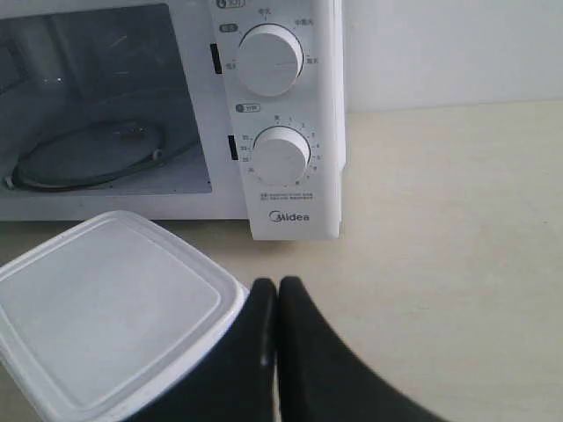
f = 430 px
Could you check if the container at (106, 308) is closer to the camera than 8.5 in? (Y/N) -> N
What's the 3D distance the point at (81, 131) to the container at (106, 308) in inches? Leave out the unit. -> 13.7
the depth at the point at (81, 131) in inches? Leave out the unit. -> 22.4
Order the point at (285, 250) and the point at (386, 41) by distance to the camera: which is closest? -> point at (285, 250)
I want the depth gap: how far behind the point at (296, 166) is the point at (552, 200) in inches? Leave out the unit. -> 3.8
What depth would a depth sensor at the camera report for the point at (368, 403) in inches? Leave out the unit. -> 2.5
